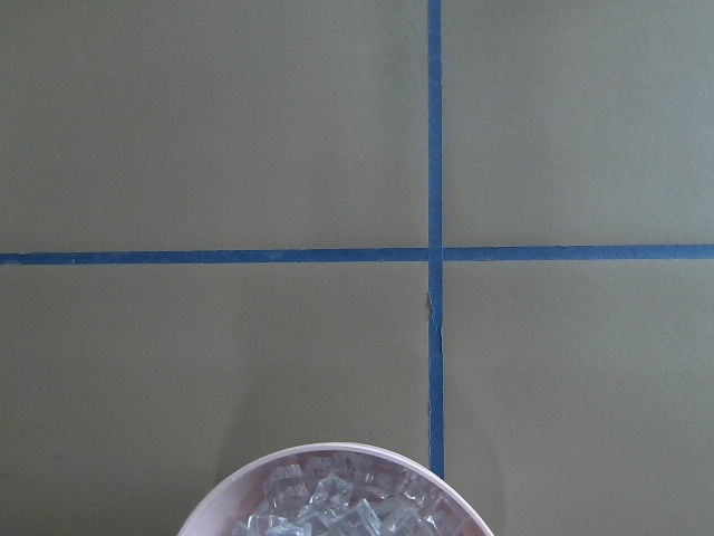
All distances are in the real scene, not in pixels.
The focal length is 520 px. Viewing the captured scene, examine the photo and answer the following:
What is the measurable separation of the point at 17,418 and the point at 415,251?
34.1 cm

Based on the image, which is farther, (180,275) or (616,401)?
(180,275)

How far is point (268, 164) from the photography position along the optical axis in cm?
40.5

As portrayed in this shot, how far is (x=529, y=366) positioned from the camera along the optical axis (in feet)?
1.194

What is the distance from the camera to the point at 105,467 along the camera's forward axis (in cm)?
39.5

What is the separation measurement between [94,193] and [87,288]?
78 mm

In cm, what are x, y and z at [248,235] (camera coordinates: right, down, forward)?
(-8.5, -2.4, 40.1)

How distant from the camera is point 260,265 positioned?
15.62 inches

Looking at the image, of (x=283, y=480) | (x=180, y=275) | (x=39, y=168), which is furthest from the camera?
(x=39, y=168)

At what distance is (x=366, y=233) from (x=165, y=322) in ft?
0.560

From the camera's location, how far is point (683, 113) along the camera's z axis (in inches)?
14.54

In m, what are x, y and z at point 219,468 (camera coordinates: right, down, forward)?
(-0.104, 0.150, 0.384)

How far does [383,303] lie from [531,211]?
0.127 m

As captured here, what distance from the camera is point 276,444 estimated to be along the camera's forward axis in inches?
14.98

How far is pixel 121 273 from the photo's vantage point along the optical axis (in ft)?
1.347

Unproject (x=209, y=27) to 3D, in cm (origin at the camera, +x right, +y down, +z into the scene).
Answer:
(-12.3, -19.7, 42.5)

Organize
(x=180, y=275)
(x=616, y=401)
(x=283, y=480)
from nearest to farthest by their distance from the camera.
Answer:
(x=283, y=480) < (x=616, y=401) < (x=180, y=275)

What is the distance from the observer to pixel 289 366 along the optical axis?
0.386 meters

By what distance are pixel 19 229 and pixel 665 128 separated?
0.509 meters

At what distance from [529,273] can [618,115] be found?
0.435 ft

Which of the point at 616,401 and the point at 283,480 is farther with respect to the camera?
the point at 616,401

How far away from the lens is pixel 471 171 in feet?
1.260
